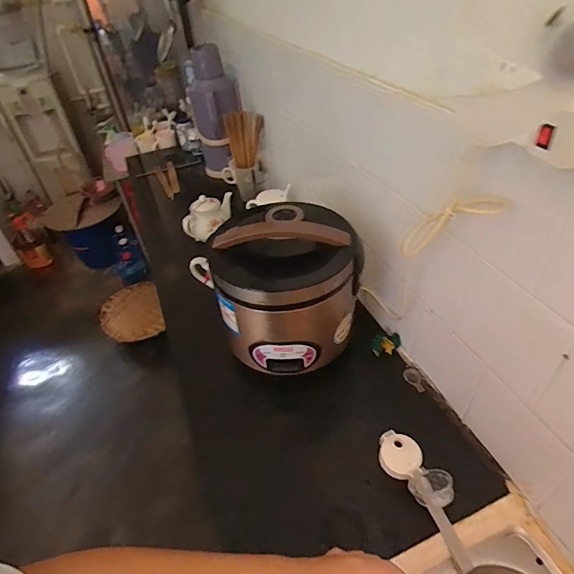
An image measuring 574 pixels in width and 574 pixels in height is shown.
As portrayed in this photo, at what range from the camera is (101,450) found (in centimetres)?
149.4

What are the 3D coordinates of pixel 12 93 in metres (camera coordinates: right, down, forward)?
(-1.253, -0.883, 1.805)

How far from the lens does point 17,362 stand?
1864 millimetres

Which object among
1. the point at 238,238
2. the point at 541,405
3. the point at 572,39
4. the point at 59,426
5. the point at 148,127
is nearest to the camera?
the point at 572,39

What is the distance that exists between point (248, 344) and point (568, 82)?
570 mm

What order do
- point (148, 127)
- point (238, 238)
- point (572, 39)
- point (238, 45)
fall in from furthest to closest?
1. point (148, 127)
2. point (238, 45)
3. point (238, 238)
4. point (572, 39)

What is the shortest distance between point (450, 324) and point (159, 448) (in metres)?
1.207

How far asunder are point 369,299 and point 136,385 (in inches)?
47.29

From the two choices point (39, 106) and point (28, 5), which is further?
point (39, 106)

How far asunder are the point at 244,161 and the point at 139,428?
3.473 ft

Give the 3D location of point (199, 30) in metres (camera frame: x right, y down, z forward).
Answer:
(-0.367, -1.075, 1.657)

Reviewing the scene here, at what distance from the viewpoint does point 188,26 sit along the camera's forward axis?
5.351 feet

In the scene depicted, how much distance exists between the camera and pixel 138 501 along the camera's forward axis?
4.489 feet

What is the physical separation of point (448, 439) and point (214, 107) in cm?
121.6

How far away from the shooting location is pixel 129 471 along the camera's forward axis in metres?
1.435

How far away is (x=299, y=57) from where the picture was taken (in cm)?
113.2

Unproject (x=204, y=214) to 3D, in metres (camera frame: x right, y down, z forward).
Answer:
(-0.234, -0.204, 1.116)

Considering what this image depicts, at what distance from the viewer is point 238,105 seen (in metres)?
1.363

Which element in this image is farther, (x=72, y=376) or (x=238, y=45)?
(x=72, y=376)

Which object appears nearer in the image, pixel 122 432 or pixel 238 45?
pixel 238 45

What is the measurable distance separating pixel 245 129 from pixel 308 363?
0.833m

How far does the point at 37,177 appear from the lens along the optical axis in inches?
92.32

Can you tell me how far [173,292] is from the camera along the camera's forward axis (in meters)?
1.951
